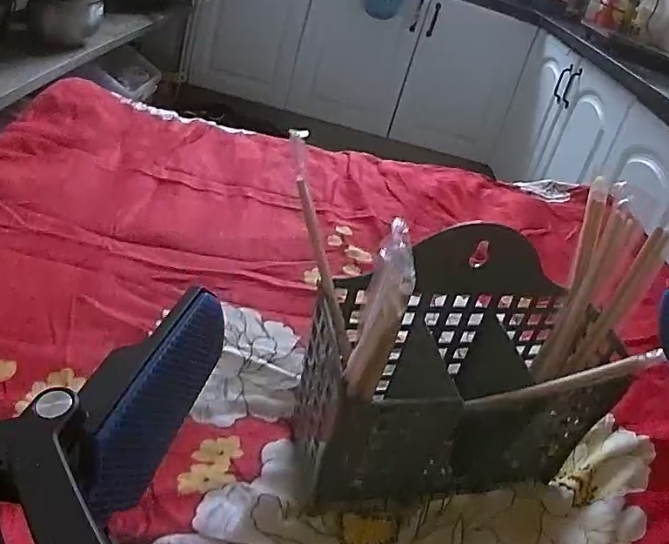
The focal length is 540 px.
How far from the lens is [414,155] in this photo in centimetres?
198.7

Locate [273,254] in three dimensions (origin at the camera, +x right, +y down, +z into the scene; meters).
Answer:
(-0.052, -0.014, 0.460)

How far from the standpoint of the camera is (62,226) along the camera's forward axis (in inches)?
16.19

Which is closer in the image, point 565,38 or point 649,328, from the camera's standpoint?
point 649,328

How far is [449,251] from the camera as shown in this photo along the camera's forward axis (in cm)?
28.2

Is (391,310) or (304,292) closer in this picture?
(391,310)

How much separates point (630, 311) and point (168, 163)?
449mm

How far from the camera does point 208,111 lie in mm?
1880

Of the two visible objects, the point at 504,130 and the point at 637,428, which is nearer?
the point at 637,428

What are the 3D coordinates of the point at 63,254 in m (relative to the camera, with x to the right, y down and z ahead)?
(-0.215, -0.003, 0.389)

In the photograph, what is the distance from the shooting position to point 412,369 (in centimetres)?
28.9

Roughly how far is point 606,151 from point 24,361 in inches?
47.00

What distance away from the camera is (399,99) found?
1876 mm

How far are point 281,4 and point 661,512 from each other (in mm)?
1826

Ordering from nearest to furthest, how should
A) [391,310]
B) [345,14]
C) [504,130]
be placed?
1. [391,310]
2. [345,14]
3. [504,130]

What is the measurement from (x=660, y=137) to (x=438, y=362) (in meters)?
0.891

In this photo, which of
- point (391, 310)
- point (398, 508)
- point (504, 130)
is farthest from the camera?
point (504, 130)

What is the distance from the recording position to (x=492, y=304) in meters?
0.310

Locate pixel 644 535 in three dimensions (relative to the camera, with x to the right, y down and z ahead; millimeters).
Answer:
(196, 198, 296)

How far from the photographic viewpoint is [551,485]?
1.073 ft

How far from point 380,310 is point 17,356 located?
0.852ft

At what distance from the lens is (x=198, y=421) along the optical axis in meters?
0.319

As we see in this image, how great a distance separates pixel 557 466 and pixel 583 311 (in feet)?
0.359
